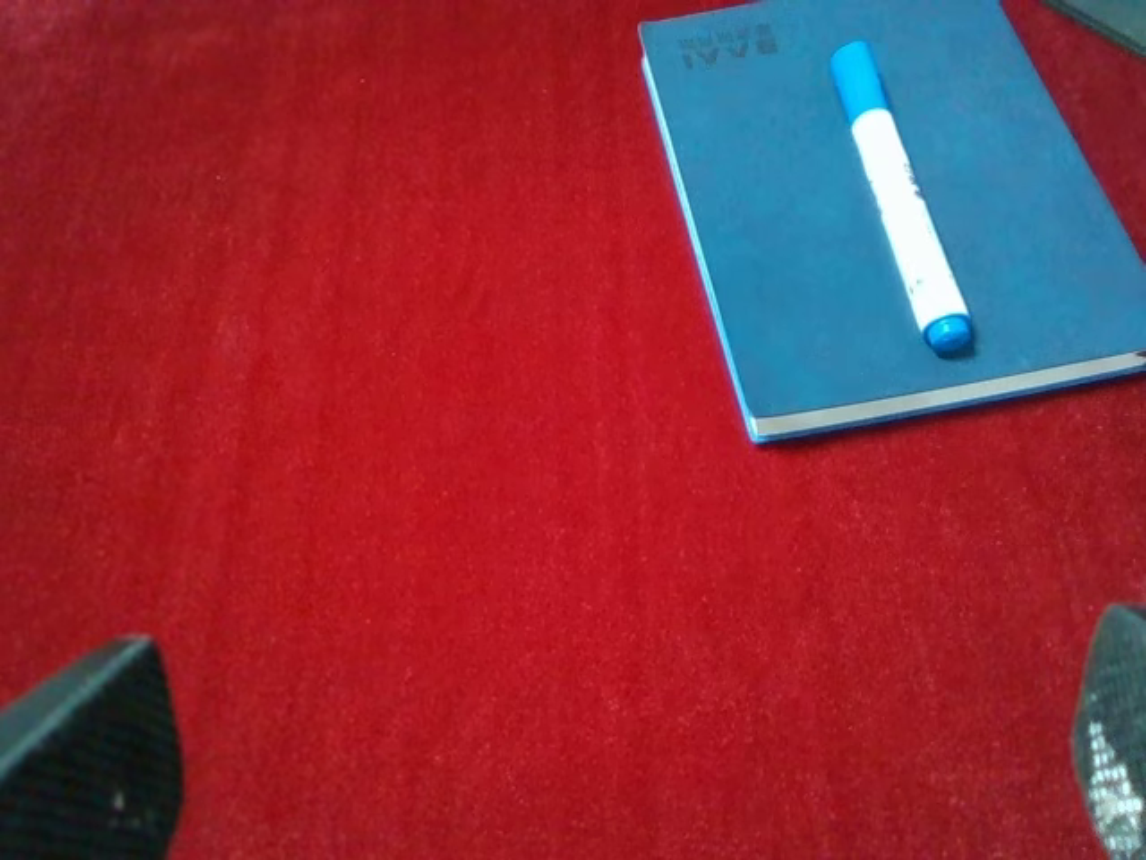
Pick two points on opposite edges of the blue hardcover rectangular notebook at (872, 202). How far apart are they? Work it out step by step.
Actual span ≈ 15.3 cm
Endpoints: (690, 237), (1085, 163)
Span in the image = √((1085 − 690)² + (237 − 163)²) = 402 px
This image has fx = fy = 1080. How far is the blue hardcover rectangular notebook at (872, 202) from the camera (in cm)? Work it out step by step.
Distance = focal length × actual span ÷ span in the image = 1080 × 15.3 ÷ 402 = 41.1 cm
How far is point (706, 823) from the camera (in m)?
0.326
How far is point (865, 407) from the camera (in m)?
0.379
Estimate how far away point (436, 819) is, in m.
0.331
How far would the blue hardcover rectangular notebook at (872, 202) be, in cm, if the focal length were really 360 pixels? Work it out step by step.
Distance = focal length × actual span ÷ span in the image = 360 × 15.3 ÷ 402 = 13.7 cm
